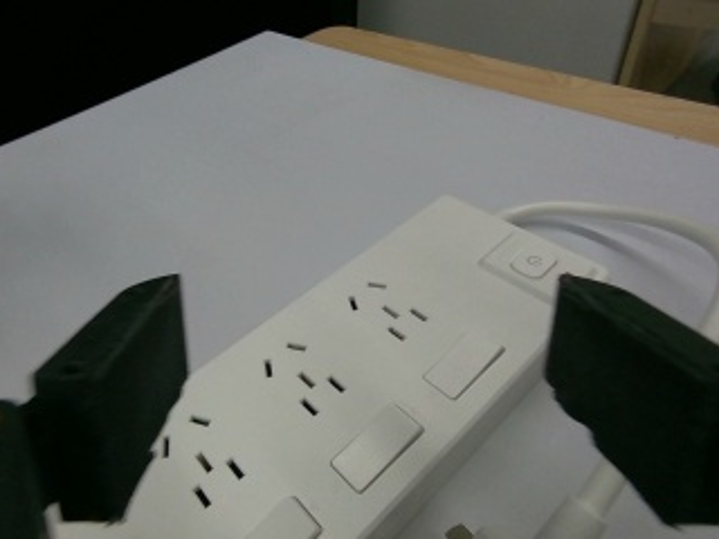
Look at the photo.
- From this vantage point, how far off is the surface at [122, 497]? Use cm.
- Roughly 6.6 cm from the viewpoint.
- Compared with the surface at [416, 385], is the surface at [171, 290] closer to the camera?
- yes
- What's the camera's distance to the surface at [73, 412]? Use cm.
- That's 6.0 cm.
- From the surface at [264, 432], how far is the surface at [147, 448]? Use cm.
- roughly 9.0 cm
